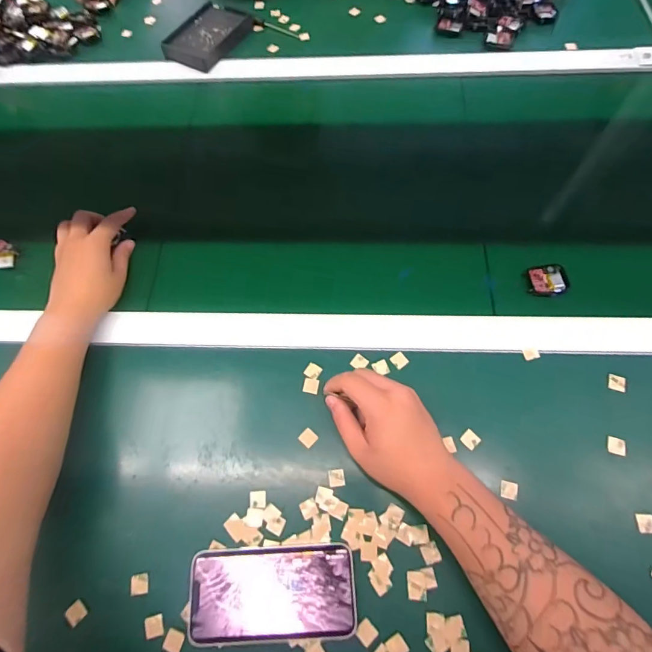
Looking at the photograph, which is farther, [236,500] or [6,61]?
[6,61]

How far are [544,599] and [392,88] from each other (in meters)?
0.658

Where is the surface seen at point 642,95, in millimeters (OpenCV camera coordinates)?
(521, -379, 659)

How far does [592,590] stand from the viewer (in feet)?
1.036

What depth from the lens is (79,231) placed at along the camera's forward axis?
1.544 feet

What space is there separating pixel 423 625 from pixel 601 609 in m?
0.141

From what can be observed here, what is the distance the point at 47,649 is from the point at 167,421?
0.212 metres

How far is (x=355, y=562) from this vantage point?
38.0 cm

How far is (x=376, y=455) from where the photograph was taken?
35.4 cm

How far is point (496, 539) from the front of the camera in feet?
1.080

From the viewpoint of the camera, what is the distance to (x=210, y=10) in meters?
0.663

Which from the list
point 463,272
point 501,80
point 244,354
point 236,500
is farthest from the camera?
point 501,80

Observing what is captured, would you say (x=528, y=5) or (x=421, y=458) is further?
(x=528, y=5)

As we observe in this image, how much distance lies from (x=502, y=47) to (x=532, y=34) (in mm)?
62

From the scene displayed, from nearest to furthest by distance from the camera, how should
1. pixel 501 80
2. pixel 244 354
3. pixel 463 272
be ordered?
pixel 244 354, pixel 463 272, pixel 501 80

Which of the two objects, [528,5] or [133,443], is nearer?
[133,443]

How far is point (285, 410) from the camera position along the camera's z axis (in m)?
0.431

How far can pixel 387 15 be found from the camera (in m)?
0.668

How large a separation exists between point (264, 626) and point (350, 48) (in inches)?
30.84

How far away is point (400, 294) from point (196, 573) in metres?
0.391

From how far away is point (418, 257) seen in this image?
0.537m

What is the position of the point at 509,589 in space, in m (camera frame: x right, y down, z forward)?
(0.141, 0.203, 0.319)

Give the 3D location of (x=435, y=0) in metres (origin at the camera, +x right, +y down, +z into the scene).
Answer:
(0.184, -0.547, 0.662)
